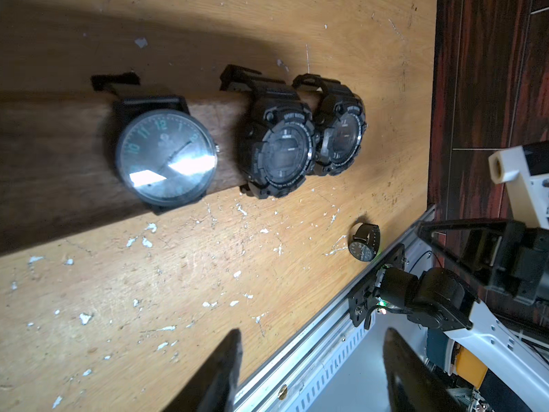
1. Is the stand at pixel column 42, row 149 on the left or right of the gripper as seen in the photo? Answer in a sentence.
In this image, the stand at pixel column 42, row 149 sits on the gripper's left.
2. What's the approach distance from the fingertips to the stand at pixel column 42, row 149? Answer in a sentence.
The approach-axis offset between the TCP and the stand at pixel column 42, row 149 is 0.6 in.
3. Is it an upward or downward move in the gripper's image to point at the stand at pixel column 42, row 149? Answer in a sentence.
As shown by the wrist cam, the gripper reaches the stand at pixel column 42, row 149 in aim by moving up.
